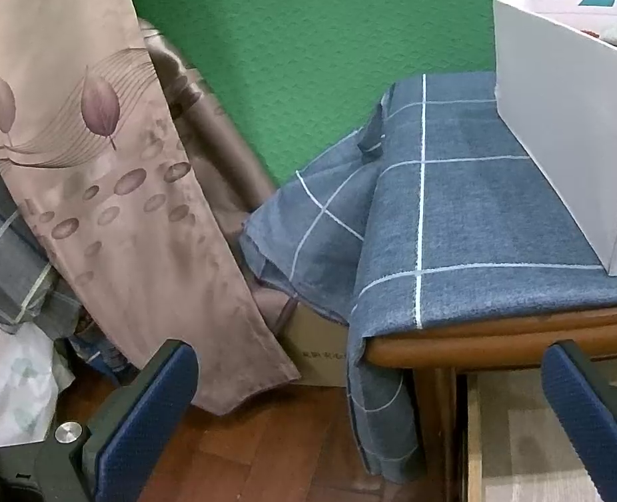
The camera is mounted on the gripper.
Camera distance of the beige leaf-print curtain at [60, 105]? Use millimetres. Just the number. 452
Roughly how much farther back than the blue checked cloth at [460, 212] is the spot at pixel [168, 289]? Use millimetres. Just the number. 337
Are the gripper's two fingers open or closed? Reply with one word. Open
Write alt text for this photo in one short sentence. A gripper reaches toward a wooden piece of furniture draped in blue checked cloth, beside a beige leaf-print curtain and a green wall.
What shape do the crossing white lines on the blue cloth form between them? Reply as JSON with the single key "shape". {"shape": "rectangle"}
